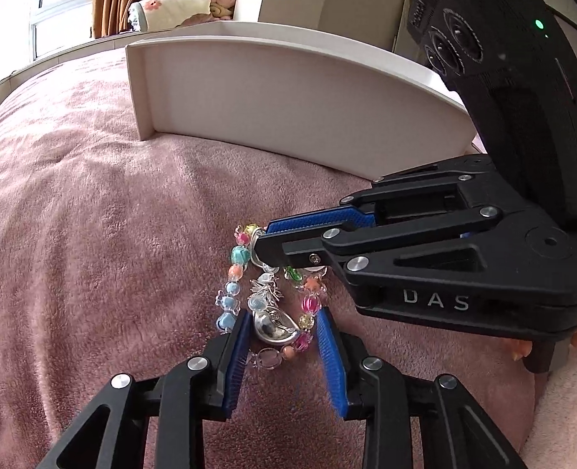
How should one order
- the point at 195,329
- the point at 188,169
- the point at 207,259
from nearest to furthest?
1. the point at 195,329
2. the point at 207,259
3. the point at 188,169

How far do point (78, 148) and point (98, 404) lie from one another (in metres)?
0.226

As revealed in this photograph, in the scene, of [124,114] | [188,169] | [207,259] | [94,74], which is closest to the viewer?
[207,259]

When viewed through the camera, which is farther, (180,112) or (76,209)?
(180,112)

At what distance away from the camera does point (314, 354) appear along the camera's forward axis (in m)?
0.111

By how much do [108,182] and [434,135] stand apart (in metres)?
0.239

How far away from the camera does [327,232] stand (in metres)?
0.100

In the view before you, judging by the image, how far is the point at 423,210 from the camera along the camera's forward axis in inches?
4.59

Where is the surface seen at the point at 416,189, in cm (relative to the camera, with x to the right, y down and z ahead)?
(6.2, -2.2, 11.2)

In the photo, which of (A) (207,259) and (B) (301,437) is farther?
(A) (207,259)

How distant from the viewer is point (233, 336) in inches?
3.63

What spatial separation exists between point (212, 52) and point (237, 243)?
14.0 cm

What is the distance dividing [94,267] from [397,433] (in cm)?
14.9

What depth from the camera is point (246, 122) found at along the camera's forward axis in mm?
195

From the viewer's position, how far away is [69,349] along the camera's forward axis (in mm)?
77

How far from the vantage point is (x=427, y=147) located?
17.1 cm

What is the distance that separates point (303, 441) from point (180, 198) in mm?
152

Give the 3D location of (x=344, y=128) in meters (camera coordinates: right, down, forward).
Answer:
(0.043, -0.081, 0.181)

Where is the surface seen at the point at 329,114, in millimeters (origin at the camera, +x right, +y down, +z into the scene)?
(31, -89, 174)

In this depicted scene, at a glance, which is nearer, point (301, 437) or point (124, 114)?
point (301, 437)

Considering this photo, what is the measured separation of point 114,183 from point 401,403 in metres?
0.199

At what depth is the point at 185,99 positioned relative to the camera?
0.184 m

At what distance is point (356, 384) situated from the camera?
0.224 feet
